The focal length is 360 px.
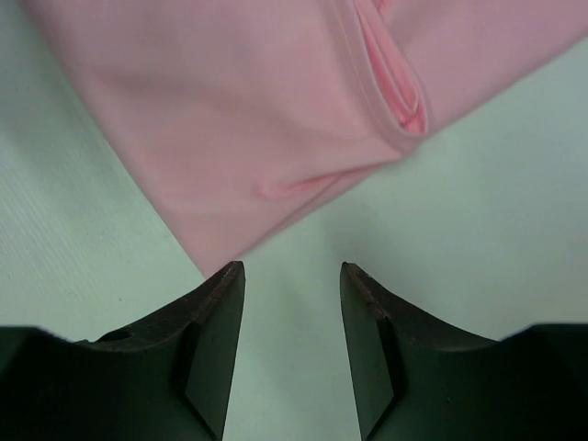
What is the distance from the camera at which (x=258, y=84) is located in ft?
0.75

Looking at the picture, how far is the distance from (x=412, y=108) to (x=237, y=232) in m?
0.13

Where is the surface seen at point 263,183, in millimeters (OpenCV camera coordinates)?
(-18, -23, 237)

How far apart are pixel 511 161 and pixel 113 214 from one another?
0.27 metres

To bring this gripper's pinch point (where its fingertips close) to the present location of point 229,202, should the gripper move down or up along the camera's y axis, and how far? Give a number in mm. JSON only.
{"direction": "up", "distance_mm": 32}

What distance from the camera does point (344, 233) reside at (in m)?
0.24

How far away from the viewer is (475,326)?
0.25 m

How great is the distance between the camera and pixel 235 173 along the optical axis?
0.777 feet

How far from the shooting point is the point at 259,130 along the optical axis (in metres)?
0.23

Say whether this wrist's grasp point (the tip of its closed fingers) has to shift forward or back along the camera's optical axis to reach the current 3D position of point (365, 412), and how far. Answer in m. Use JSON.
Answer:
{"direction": "back", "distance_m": 0.050}

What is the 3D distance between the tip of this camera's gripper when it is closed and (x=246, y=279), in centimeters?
10.7

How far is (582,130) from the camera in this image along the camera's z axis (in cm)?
22.5

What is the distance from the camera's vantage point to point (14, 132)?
0.795 feet

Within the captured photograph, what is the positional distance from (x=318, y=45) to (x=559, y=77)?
15.0cm

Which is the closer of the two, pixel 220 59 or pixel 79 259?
pixel 220 59

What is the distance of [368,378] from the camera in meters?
0.09

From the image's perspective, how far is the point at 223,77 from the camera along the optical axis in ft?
0.75

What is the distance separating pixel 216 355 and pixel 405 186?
0.578 feet

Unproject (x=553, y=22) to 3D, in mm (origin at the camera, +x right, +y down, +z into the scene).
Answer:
(159, -119, 217)

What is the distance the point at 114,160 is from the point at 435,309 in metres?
0.24

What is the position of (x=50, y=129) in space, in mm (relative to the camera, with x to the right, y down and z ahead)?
(-161, -61, 241)

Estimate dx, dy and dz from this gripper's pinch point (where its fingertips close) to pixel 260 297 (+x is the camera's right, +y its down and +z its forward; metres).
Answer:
(-0.021, 0.033, 0.101)

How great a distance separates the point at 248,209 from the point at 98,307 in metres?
0.13

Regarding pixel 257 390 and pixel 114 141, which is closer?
pixel 114 141

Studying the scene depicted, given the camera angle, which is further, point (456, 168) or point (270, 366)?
point (270, 366)
